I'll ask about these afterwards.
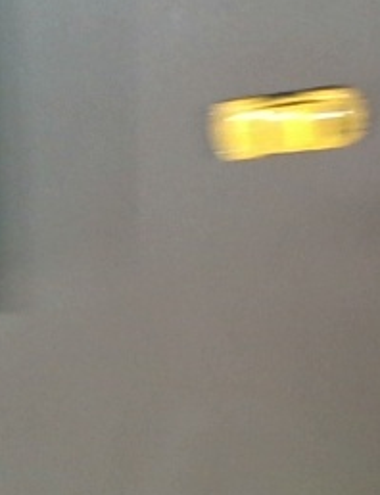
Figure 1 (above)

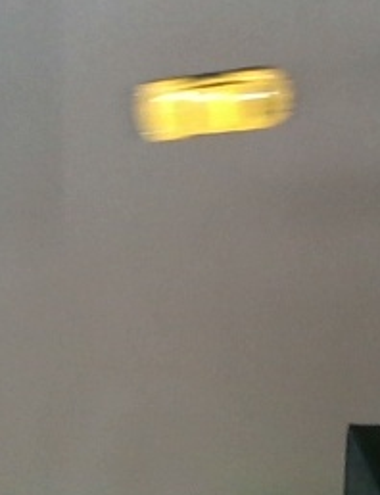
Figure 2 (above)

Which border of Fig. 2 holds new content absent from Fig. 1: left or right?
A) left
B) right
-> B
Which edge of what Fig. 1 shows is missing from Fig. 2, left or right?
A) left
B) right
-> A
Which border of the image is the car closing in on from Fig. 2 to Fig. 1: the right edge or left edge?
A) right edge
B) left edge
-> A
